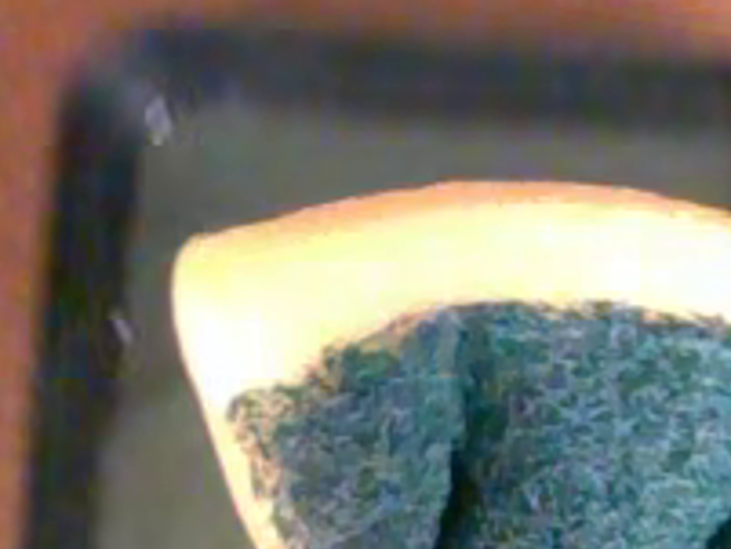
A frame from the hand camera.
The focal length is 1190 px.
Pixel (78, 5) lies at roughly 0.311 meters from the camera.
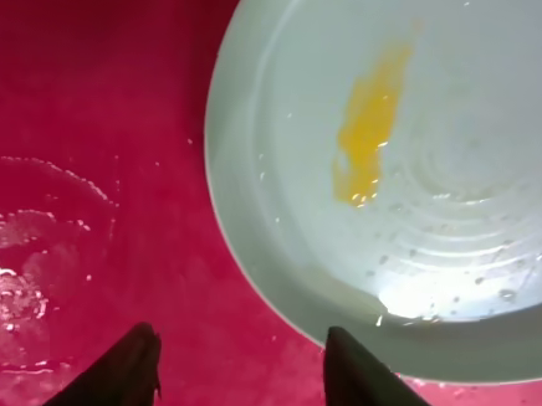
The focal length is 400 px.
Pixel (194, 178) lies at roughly 0.169 meters from the camera.
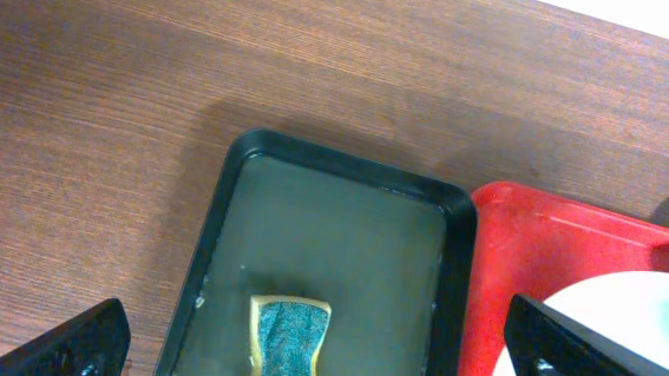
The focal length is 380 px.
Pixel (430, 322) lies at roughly 0.299 meters from the camera.
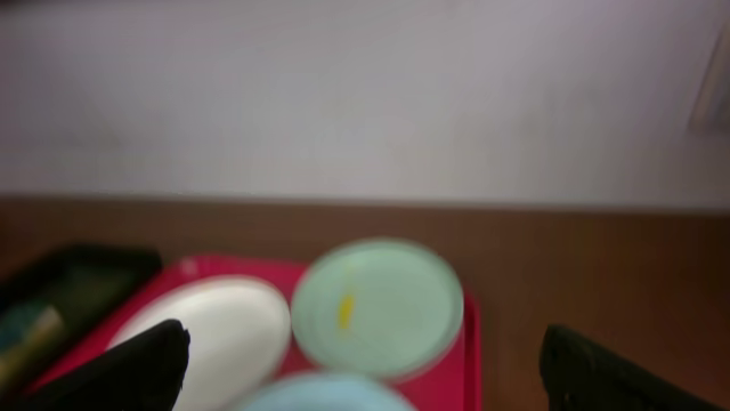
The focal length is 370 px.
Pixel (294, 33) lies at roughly 0.584 meters from the camera.
